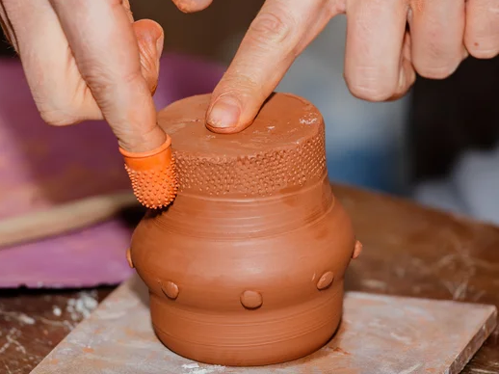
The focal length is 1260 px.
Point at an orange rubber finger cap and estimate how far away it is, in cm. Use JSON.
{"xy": [152, 175], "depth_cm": 44.5}
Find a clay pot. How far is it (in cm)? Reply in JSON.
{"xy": [246, 238], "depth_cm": 45.3}
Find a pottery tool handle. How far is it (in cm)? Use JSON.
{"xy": [29, 227], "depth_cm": 59.8}
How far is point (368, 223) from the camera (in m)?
0.613
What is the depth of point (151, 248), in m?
0.469
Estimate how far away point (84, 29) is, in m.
0.420
